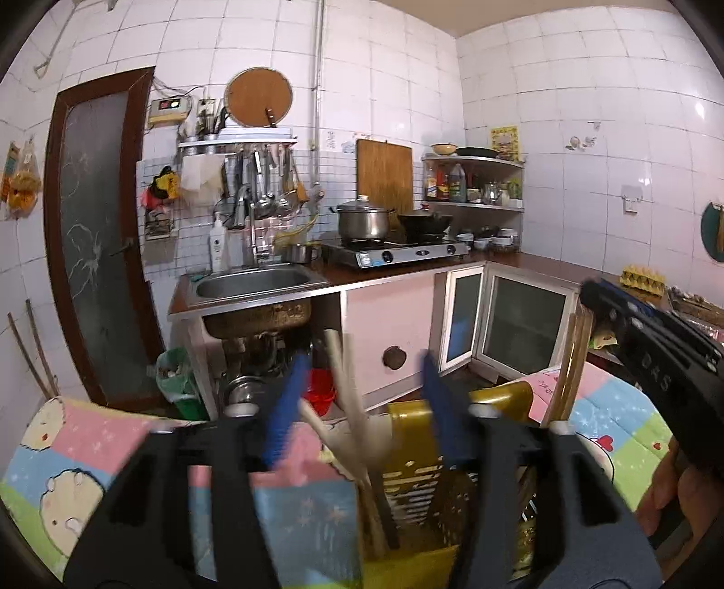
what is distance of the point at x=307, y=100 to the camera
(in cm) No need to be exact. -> It's 128 cm away.
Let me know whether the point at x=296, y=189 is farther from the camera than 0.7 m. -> Yes
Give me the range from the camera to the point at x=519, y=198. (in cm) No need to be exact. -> I'd say 169 cm.
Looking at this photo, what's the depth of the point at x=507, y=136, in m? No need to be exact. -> Roughly 1.67 m.
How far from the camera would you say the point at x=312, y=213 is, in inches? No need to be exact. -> About 57 in.
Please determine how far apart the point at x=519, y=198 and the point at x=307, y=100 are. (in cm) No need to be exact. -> Around 153 cm.
